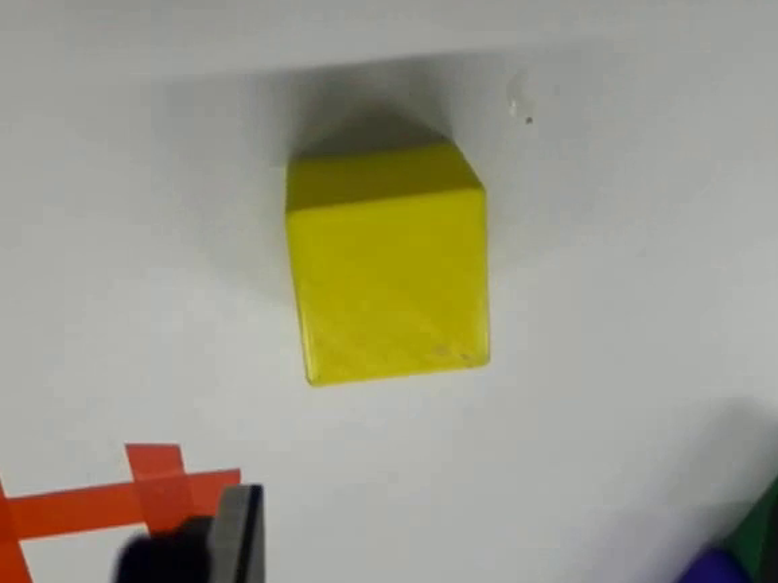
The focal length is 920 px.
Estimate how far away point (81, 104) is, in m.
0.262
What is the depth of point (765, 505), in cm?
32.9
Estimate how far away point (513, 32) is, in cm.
25.6
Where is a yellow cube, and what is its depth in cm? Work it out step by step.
Pixel: (392, 283)
Opposite edges: (294, 274), (486, 251)
Apparent size = √((486 - 294)² + (274 - 251)²) = 193 px
Actual size ≈ 4.9 cm
Depth = focal length × actual size / apparent size = 920 × 4.9 / 193 = 23.4 cm
